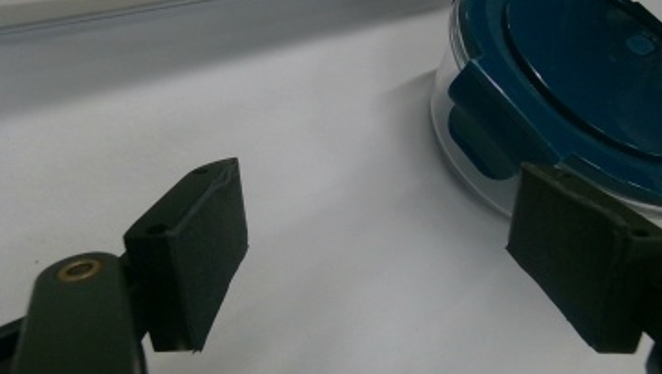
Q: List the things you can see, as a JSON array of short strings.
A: ["gripper fingers", "clear container with blue lid", "white surface"]
Q: Using depth, how far is the spot at [653, 136] from the lid at [595, 77]?
A: 0.033 m
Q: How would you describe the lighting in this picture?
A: Dim, with soft shadows
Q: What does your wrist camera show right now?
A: Your two dark gripper fingers are open above a white surface, with a clear round container with a blue lid partly in view at the upper right.
Q: Estimate the depth separation of the spot at [310, 66] relative to the lid at [595, 77].
A: 0.062 m
